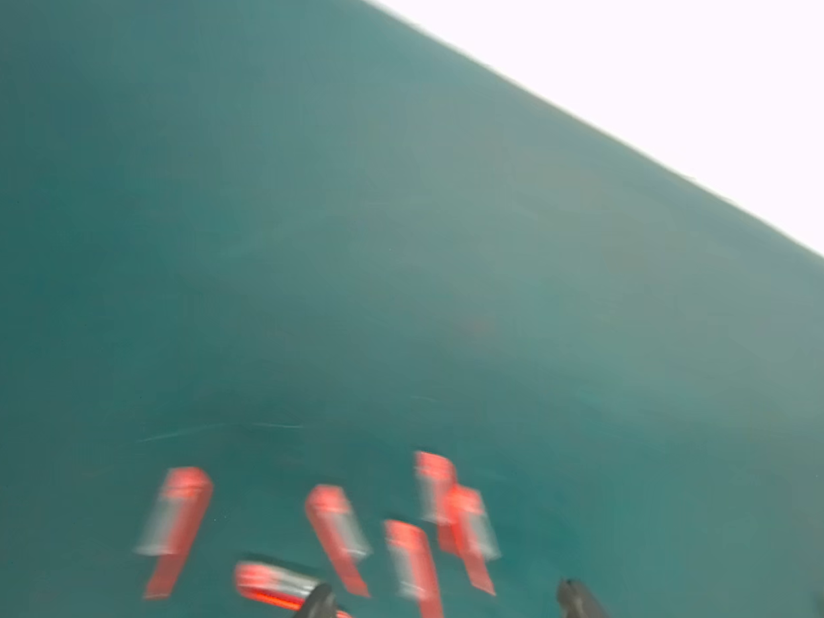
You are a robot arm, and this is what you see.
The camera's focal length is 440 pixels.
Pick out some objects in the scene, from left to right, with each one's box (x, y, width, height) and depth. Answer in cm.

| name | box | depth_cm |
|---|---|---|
| red marker | [136, 468, 77, 131] | 20.8 |
| red marker | [305, 484, 65, 113] | 22.8 |
| red marker | [415, 452, 41, 100] | 25.7 |
| red marker | [446, 485, 53, 110] | 24.9 |

